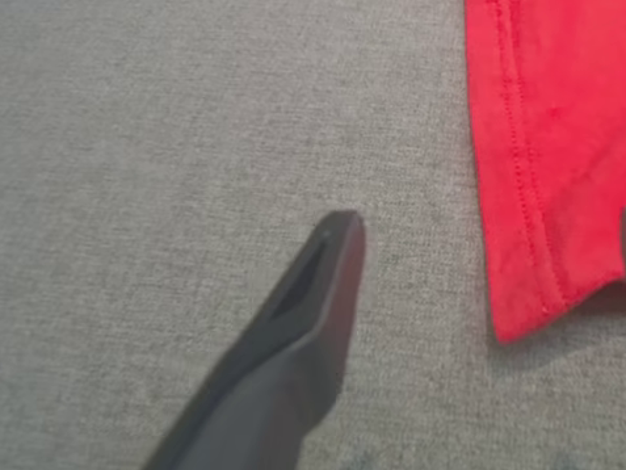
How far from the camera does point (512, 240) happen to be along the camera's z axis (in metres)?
0.169

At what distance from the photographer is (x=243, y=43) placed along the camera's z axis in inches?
9.93

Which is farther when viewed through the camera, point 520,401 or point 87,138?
point 87,138

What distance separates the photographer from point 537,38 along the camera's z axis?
21.7cm

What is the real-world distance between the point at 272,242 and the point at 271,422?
117 millimetres

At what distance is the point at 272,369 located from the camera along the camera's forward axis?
3.17 inches

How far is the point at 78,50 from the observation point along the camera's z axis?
0.270 m

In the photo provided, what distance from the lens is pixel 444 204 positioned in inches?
7.37

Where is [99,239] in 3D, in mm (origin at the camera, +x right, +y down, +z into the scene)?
(-59, 1, 207)

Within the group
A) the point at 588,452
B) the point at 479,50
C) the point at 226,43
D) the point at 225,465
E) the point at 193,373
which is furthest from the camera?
the point at 226,43

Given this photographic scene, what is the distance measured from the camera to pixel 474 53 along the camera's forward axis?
223 mm

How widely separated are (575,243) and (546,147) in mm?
39

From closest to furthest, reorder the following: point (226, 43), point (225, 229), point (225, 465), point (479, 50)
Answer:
1. point (225, 465)
2. point (225, 229)
3. point (479, 50)
4. point (226, 43)

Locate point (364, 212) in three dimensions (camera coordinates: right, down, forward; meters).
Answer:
(0.014, -0.007, 0.191)

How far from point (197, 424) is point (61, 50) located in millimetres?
232

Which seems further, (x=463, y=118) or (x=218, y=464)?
(x=463, y=118)

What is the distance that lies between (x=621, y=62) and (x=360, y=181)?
102mm

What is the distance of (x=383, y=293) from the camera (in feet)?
0.576

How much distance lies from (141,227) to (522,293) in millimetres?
112

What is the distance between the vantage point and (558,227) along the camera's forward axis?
0.549 feet

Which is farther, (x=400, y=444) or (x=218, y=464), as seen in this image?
(x=400, y=444)

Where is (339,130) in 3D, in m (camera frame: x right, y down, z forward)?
(0.008, -0.034, 0.213)
